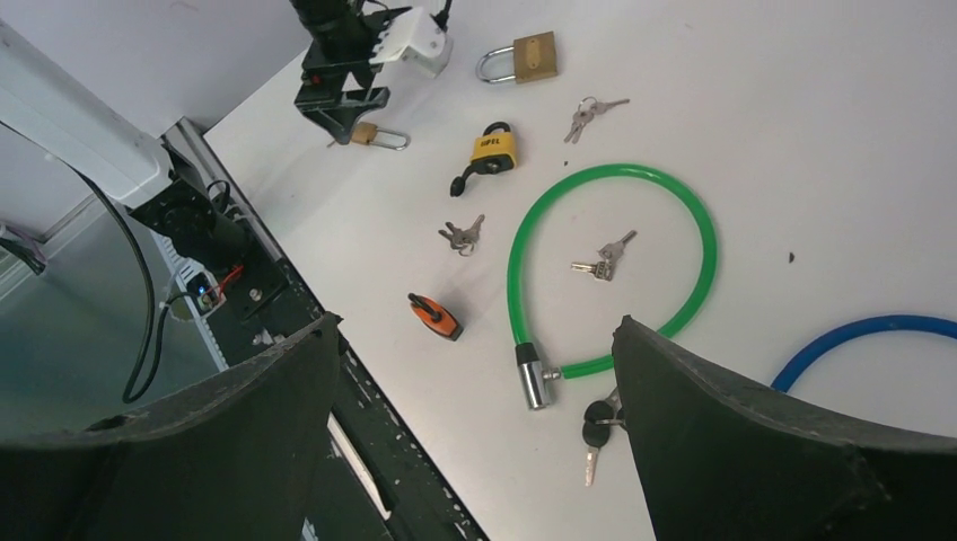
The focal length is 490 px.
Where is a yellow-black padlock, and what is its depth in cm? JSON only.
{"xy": [493, 152], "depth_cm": 52.0}
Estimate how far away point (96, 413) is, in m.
0.566
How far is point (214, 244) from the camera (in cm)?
54.5
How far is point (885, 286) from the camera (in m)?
0.386
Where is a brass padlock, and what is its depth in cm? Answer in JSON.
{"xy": [533, 51], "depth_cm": 58.2}
